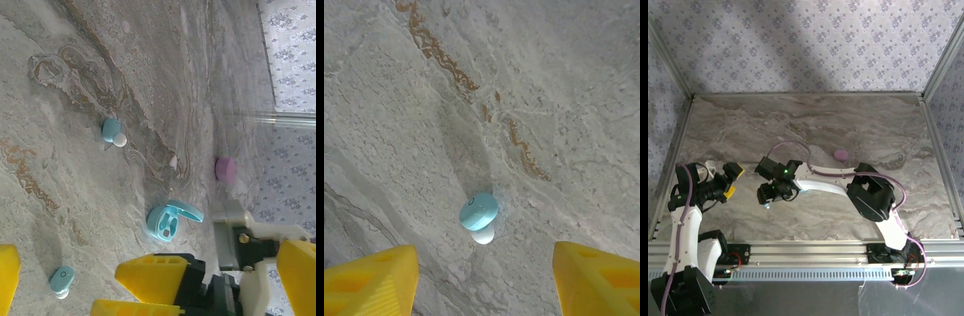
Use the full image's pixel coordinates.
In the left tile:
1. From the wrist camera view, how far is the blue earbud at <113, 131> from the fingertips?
5.9 in
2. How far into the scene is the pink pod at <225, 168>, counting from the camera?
18.3 in
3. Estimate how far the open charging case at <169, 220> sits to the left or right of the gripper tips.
1.2 in right
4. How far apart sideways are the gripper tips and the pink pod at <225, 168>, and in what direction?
5.6 in right
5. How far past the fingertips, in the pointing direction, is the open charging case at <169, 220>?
7.6 in
